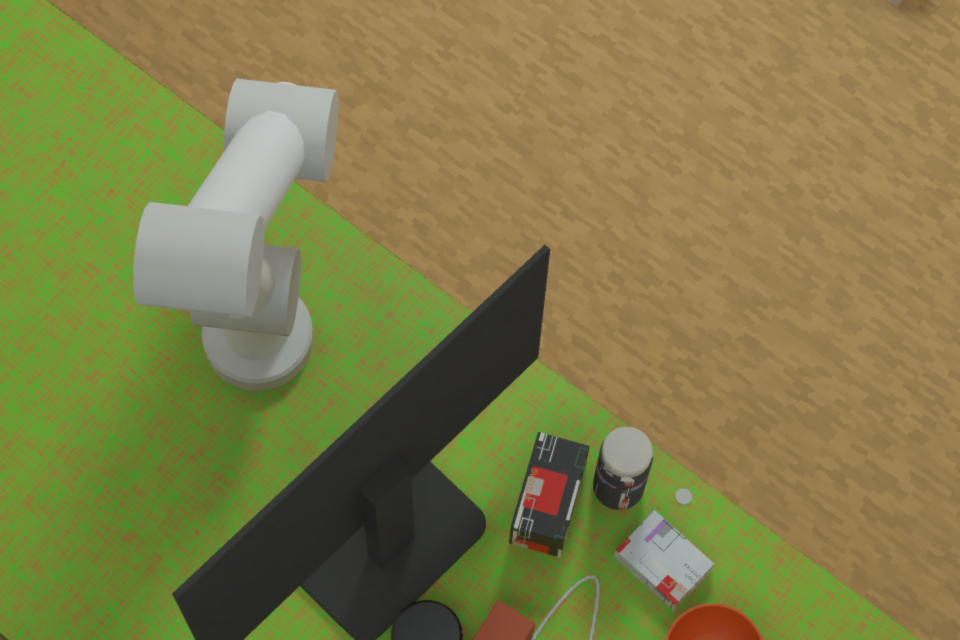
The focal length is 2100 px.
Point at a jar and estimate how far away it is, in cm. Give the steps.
Location: (622, 468)
Endpoints: (597, 462), (648, 474)
Span in the image = √((648 − 597)² + (474 − 462)²) = 52 px
Real span ≈ 6.1 cm
Distance from the camera = focal length × real span / span in the image = 2100 × 6.1 / 52 = 246.3 cm
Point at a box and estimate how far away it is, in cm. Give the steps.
Location: (548, 494)
Endpoints: (533, 549), (563, 439)
Span in the image = √((563 − 533)² + (549 − 439)²) = 114 px
Real span ≈ 13.6 cm
Distance from the camera = focal length × real span / span in the image = 2100 × 13.6 / 114 = 250.5 cm
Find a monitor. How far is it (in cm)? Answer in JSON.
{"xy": [377, 489], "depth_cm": 228.2}
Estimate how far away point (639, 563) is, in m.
2.513
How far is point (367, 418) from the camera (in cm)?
212.1
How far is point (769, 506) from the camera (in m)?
3.327
